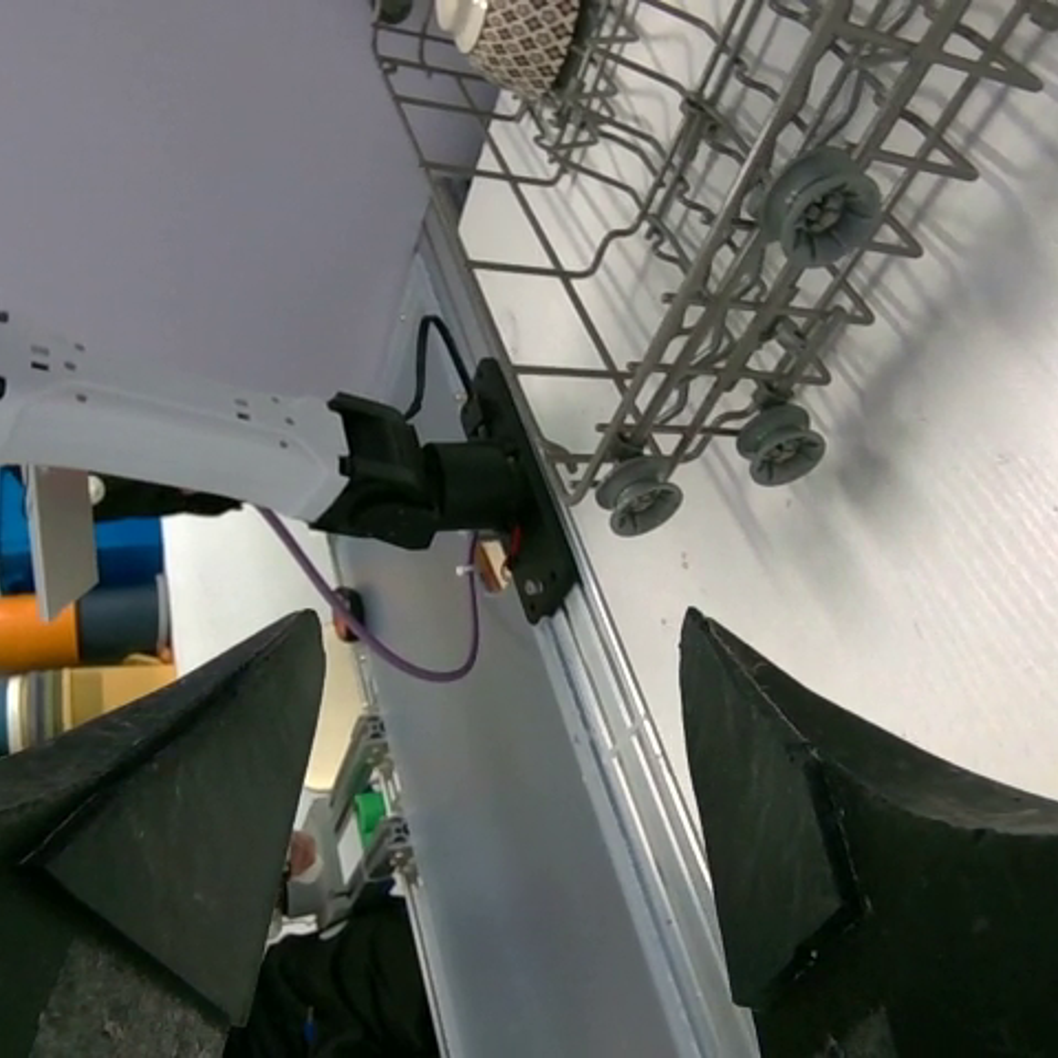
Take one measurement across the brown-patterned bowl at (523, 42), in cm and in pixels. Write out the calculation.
Physical size ≈ 6.4 cm
Edges: (463, 49), (569, 49)
Size in the image = 569 - 463 = 106 px
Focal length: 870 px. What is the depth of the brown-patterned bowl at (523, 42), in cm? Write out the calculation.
Distance from the camera = focal length * physical size / size in the image = 870 * 6.4 / 106 = 52.5 cm
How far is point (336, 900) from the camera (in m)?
1.055
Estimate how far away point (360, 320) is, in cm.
85.0
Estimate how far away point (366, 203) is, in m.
0.743
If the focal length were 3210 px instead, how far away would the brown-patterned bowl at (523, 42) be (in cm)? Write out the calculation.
Distance from the camera = focal length * physical size / size in the image = 3210 * 6.4 / 106 = 193.8 cm
